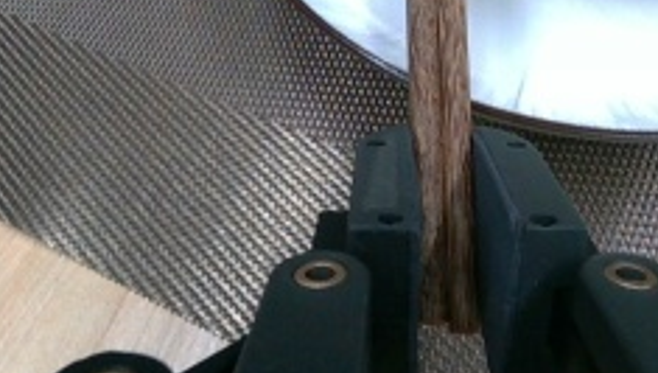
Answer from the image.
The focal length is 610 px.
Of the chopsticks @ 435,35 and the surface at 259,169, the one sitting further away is the surface at 259,169.
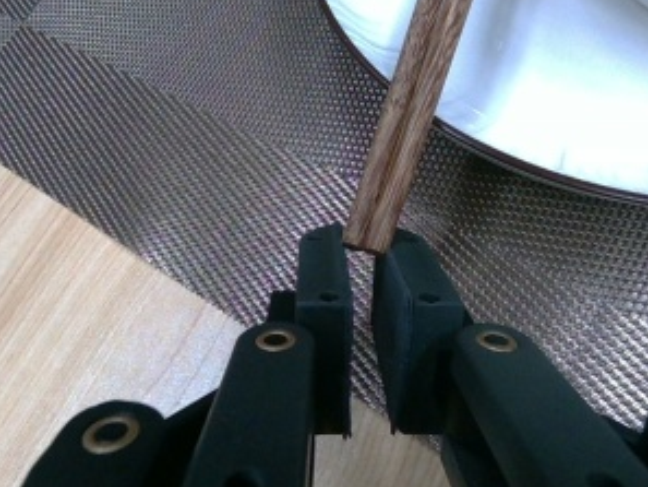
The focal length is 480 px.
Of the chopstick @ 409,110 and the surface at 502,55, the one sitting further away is the surface at 502,55.
